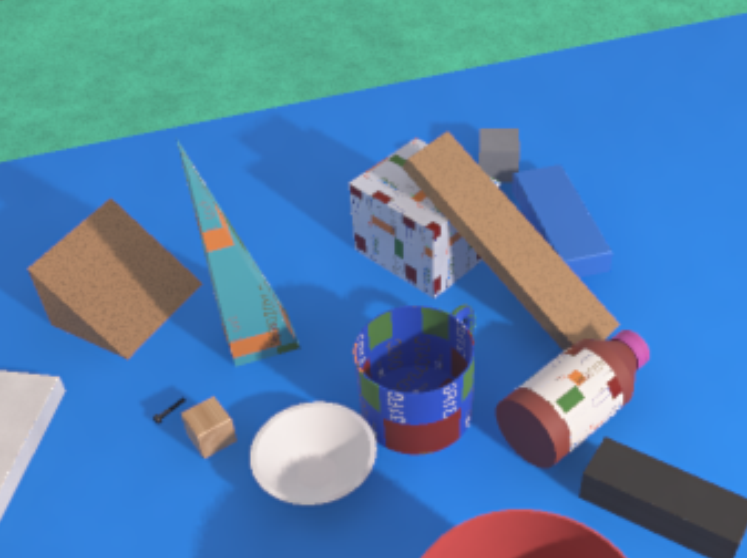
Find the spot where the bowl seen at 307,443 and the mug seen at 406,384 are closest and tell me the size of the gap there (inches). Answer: 0.2 inches
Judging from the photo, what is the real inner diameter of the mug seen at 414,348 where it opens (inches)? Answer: 3.2 inches
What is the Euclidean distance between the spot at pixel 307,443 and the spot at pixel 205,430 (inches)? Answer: 2.9 inches
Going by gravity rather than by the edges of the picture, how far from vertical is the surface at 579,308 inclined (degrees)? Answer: 61°
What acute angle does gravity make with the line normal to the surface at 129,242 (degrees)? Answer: 38°
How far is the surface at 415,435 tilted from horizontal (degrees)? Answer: 89°
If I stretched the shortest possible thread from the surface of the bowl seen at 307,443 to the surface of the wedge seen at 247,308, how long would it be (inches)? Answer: 3.1 inches
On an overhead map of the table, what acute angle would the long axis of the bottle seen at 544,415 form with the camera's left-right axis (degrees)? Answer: 41°
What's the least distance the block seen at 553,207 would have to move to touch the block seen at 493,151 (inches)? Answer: 0.5 inches
